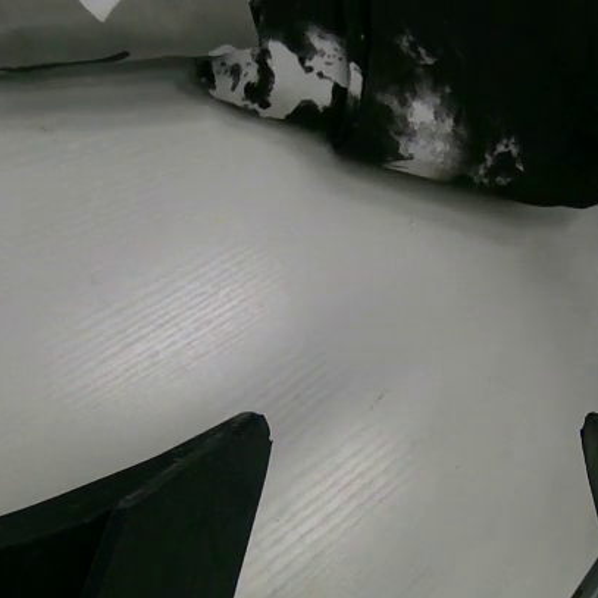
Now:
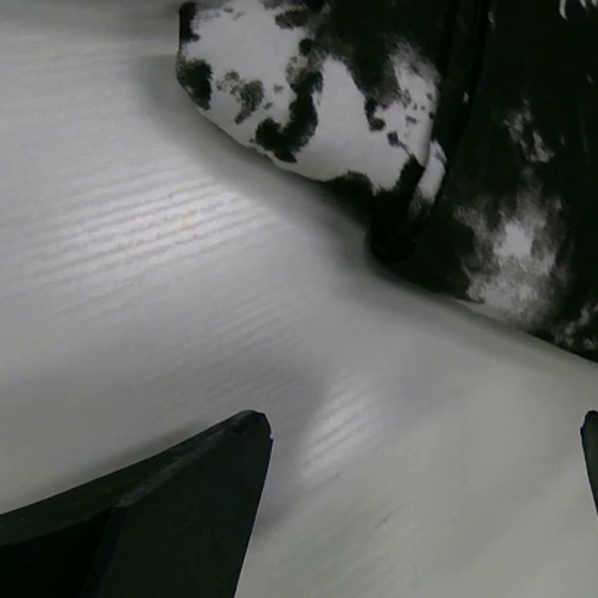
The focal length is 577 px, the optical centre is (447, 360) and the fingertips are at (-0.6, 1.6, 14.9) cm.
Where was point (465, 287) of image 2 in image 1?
[396, 148]
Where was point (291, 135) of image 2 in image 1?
[262, 86]
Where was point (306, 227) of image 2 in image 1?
[289, 153]
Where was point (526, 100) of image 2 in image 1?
[407, 29]
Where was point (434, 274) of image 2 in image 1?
[372, 139]
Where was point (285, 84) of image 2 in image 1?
[251, 61]
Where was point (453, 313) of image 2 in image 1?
[399, 190]
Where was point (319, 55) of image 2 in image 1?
[264, 40]
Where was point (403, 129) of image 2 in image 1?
[325, 69]
